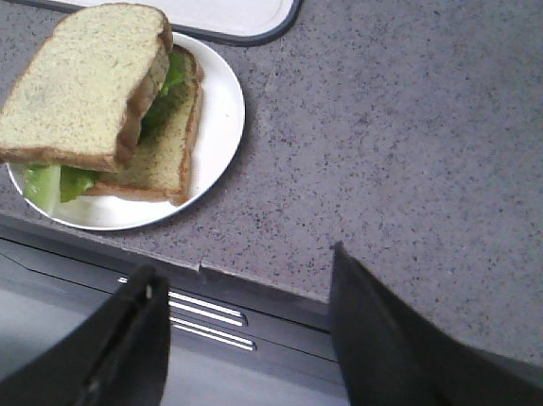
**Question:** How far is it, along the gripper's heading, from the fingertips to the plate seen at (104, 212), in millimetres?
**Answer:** 209 millimetres in the pointing direction.

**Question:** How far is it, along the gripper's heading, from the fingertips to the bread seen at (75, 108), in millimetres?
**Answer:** 205 millimetres in the pointing direction.

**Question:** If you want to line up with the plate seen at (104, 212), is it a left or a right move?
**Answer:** Left, judging by the image.

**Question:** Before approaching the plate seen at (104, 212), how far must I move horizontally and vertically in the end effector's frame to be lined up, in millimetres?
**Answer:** It's 102 millimetres to the left and 79 millimetres down.

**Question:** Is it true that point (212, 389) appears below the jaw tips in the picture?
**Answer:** Yes.

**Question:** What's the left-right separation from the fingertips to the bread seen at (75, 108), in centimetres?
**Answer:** 11.2 centimetres to the left.

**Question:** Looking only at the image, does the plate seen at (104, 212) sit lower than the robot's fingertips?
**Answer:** No.

